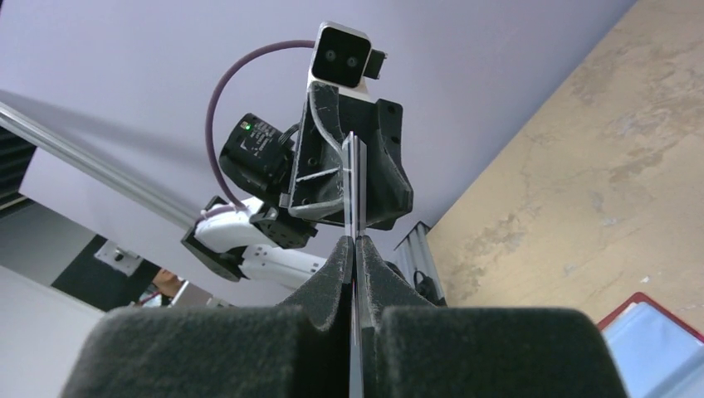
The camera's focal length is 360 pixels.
the surface at (4, 269) depth from viewpoint	284.1 cm
camera range to the surface at (650, 348)	29.7 cm
the surface at (24, 342) / the surface at (4, 269) distance	64.5 cm
larger camera distance the surface at (601, 273) or the surface at (475, 155)	The surface at (475, 155)
the surface at (24, 342) depth estimate	265.0 cm
depth reading for the surface at (110, 245)	112.5 cm
